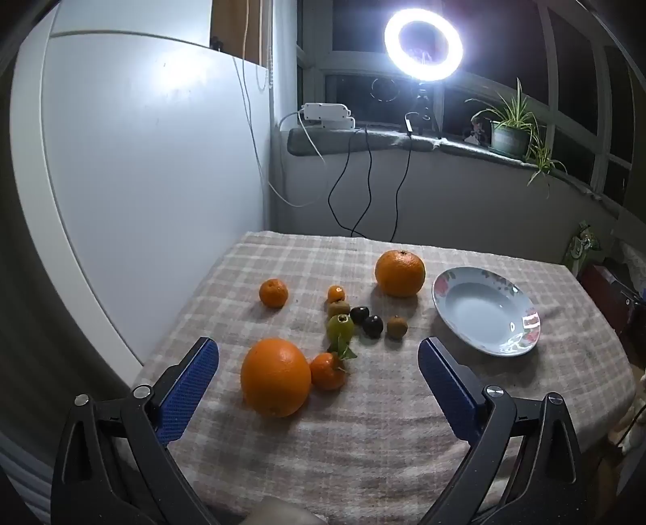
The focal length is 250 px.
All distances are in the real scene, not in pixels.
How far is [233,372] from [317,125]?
68.9 cm

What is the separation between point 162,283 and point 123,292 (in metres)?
0.073

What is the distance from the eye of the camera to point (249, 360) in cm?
19.9

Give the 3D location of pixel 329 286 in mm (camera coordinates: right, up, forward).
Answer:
(16, -26, 372)

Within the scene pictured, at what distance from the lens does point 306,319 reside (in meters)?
0.316

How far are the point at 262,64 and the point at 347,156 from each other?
37.2cm

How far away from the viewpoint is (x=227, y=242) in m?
0.486

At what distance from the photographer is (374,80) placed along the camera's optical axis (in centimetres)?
109.9

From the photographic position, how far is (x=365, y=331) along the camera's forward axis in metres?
0.291

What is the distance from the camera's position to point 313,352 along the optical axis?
0.271m

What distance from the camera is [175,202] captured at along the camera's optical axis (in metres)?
0.313

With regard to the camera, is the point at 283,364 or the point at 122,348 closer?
the point at 283,364

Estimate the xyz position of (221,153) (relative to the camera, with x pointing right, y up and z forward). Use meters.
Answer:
(-0.186, 0.220, 0.413)

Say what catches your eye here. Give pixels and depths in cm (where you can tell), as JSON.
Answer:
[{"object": "checked tablecloth", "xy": [363, 424], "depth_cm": 19.6}, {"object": "potted plant", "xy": [511, 129], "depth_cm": 52.8}, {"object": "ring light", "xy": [423, 45]}, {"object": "small leafy tangerine", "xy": [328, 370], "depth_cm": 22.1}, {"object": "big orange", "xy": [275, 378], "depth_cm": 18.3}, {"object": "flowered white plate", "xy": [487, 311], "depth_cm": 30.5}]

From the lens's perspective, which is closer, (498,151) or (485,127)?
(498,151)

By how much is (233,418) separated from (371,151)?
671 millimetres

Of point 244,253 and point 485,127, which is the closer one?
point 244,253

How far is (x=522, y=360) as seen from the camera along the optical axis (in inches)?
8.93
